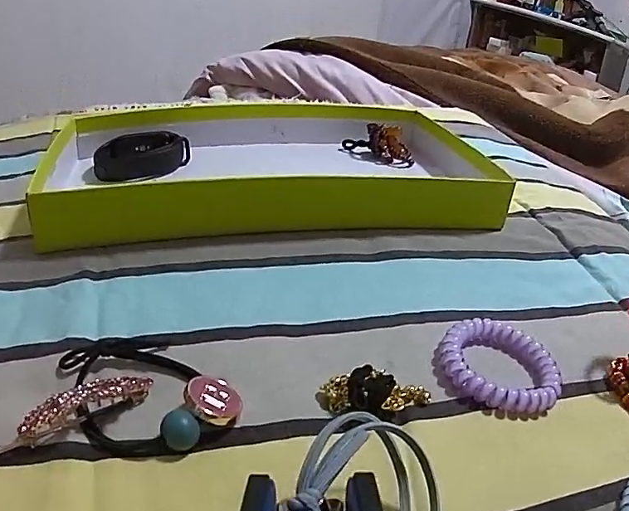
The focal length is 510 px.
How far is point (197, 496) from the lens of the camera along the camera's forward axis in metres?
0.137

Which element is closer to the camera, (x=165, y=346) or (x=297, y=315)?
(x=165, y=346)

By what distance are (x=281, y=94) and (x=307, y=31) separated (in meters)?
1.089

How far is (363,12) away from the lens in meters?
1.809

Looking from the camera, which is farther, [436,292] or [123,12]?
[123,12]

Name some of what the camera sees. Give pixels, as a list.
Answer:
- pale blue elastic hair tie (366, 459)

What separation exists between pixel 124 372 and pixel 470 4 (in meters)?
2.598

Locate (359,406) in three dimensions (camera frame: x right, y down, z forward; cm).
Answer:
(1.6, 5.2, 16.9)

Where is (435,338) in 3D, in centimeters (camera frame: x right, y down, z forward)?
(5.2, 3.5, 21.2)

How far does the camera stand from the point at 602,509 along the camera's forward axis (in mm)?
140

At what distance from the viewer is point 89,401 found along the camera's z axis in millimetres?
160

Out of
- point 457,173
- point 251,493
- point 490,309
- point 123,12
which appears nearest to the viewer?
point 251,493

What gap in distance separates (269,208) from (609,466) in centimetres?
19.8

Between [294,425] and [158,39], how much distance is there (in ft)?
4.602

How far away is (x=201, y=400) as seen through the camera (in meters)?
0.157

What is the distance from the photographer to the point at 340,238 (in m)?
0.275

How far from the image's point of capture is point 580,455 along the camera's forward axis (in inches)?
6.40

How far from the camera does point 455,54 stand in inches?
40.29
